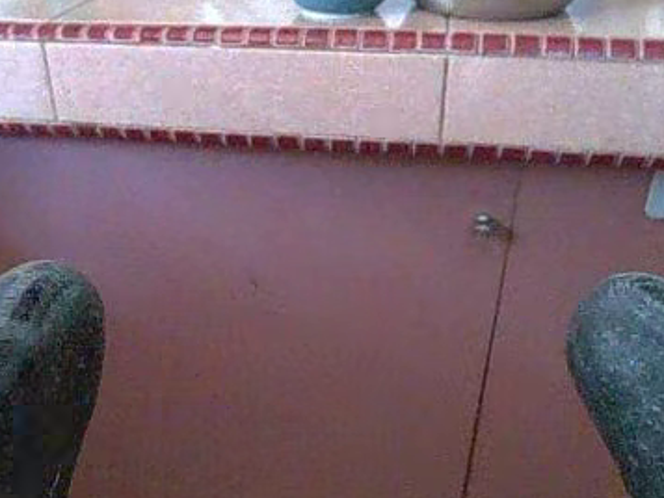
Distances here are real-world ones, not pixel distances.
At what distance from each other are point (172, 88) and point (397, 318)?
0.916 feet

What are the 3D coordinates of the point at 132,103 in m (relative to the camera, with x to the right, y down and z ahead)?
(-0.142, -0.104, 0.523)

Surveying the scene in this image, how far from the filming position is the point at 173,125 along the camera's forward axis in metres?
0.527

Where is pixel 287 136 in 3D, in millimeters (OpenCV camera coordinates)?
(-32, -79, 522)

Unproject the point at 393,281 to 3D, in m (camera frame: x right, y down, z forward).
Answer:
(0.050, 0.027, 0.636)

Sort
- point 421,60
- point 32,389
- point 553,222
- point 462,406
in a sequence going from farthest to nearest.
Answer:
point 462,406 → point 553,222 → point 421,60 → point 32,389

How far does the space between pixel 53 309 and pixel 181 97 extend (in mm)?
454

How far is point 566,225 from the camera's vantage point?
0.587 m

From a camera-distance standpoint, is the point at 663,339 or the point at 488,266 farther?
the point at 488,266

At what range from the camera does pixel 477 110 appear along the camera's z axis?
0.493 m

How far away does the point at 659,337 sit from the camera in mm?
84

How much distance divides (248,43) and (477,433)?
1.405 feet

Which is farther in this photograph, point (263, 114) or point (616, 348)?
point (263, 114)

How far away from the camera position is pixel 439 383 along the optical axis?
0.690 m

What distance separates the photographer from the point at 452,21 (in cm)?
50.9

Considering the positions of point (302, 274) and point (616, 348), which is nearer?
point (616, 348)

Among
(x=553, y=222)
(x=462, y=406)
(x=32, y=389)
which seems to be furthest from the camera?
(x=462, y=406)

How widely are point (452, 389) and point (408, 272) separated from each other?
13.4cm

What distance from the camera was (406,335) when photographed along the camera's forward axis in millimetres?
666

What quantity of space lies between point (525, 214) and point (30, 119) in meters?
0.381

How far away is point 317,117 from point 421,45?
83 millimetres

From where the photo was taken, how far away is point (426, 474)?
2.490 ft

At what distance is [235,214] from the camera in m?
0.623
